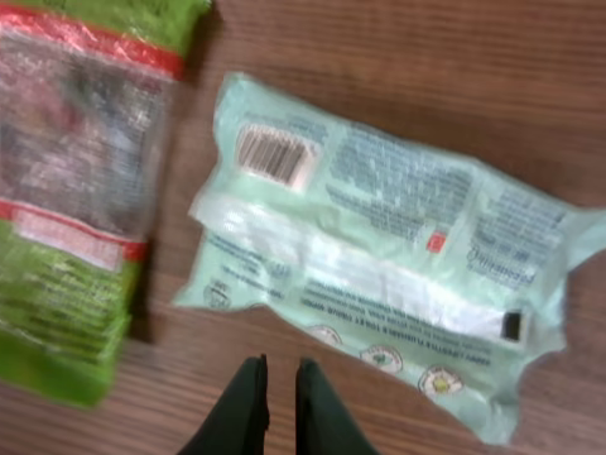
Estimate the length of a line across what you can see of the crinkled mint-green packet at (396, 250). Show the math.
True span ≈ 6.8 cm
Opposite edges: (357, 357), (434, 148)
Span in the image = √((434 − 357)² + (357 − 148)²) = 223 px
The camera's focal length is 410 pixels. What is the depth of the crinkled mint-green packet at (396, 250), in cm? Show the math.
Depth = focal length × true span / span in the image = 410 × 6.8 / 223 = 12.5 cm
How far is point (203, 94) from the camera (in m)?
0.154
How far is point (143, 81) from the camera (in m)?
0.144
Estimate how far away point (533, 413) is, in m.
0.149
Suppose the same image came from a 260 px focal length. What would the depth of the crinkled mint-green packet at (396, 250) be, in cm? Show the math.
Depth = focal length × true span / span in the image = 260 × 6.8 / 223 = 7.9 cm
